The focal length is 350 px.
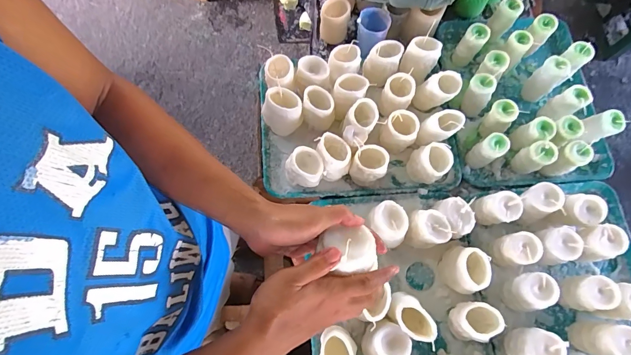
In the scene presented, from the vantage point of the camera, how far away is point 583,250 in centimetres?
65.5

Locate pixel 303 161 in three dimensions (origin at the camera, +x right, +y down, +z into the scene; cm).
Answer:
(-2.4, -3.2, 71.2)

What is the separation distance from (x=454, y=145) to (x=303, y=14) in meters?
0.916

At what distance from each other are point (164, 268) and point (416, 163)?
1.728ft

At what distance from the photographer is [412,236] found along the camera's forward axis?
684 millimetres

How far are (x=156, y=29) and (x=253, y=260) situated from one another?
1.158 meters

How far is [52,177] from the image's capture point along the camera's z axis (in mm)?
262

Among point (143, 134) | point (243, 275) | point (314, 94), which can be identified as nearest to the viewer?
point (143, 134)

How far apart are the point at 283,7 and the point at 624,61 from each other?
170.1cm

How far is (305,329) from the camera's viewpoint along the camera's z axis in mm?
388

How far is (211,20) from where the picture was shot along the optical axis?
1.651 metres

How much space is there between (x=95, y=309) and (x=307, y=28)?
4.410 feet

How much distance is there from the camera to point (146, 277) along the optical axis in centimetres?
35.4

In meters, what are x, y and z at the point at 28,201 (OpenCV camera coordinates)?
(-0.203, 0.017, 0.249)

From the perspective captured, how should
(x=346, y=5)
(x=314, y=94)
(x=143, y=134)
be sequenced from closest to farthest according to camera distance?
(x=143, y=134) < (x=314, y=94) < (x=346, y=5)

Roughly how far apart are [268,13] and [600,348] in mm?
1670

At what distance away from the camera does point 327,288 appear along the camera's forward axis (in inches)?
15.05

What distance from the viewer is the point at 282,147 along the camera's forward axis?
791 mm

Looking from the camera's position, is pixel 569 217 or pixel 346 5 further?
pixel 346 5

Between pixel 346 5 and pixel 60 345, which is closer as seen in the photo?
pixel 60 345

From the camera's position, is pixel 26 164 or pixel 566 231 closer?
pixel 26 164

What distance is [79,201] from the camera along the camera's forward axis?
11.68 inches

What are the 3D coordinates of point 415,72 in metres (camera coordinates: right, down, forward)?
(0.230, -0.239, 0.805)
